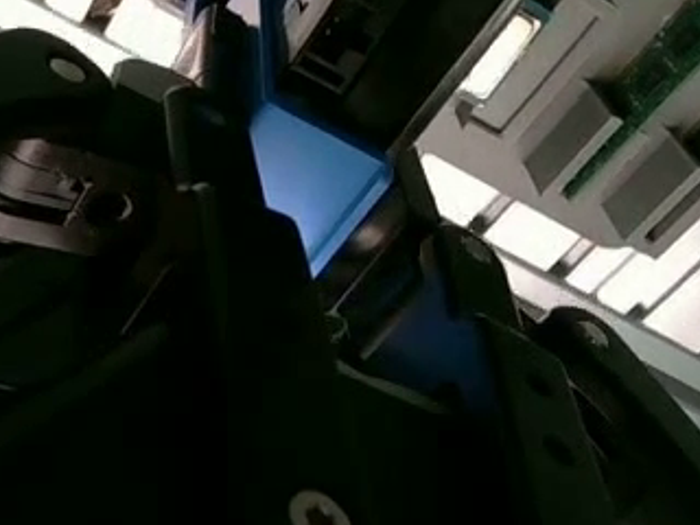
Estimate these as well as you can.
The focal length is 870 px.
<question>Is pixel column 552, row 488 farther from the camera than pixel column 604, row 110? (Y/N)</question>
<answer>N</answer>
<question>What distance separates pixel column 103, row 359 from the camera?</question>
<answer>3.2 in</answer>
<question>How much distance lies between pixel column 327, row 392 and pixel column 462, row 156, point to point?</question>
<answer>9.1 in</answer>
